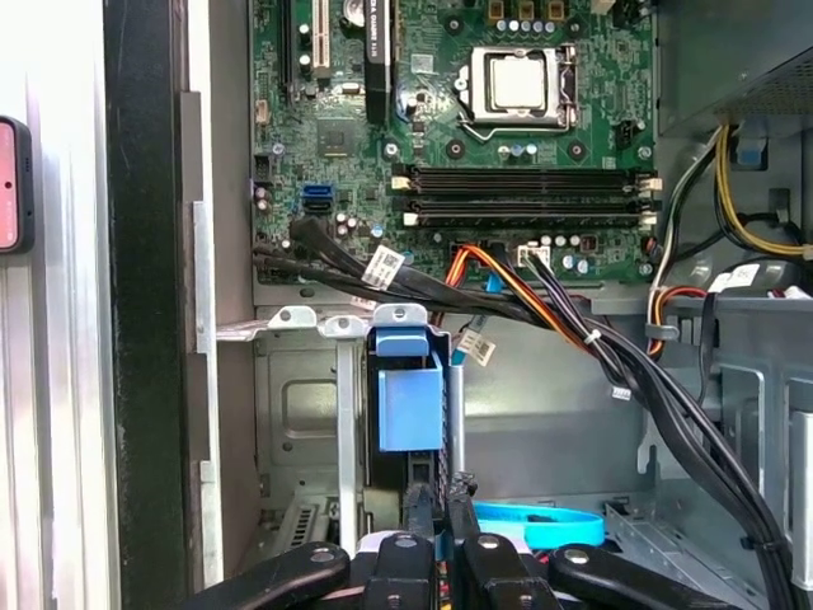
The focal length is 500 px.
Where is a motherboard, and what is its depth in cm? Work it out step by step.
Position in the image: (427, 126)
Edges: (254, 141), (653, 141)
Apparent size = 653 - 254 = 399 px
Actual size ≈ 24.5 cm
Distance = focal length · actual size / apparent size = 500 · 24.5 / 399 = 30.7 cm
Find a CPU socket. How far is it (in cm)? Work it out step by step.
Position in the image: (512, 88)
Edges: (456, 89), (574, 87)
Apparent size = √((574 - 456)² + (89 - 87)²) = 118 px
Actual size ≈ 7.3 cm
Distance = focal length · actual size / apparent size = 500 · 7.3 / 118 = 30.9 cm
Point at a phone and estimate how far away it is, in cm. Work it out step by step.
Position in the image: (15, 136)
Edges: (17, 121), (17, 253)
Apparent size = 253 - 121 = 132 px
Actual size ≈ 7.6 cm
Distance = focal length · actual size / apparent size = 500 · 7.6 / 132 = 28.8 cm
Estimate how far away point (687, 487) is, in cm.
29.1
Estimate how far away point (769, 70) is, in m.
0.23
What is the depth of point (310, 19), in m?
0.29
